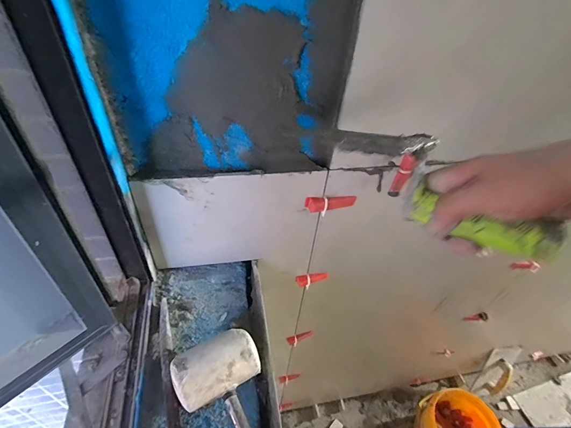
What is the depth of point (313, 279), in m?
0.647
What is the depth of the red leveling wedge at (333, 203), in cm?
51.1
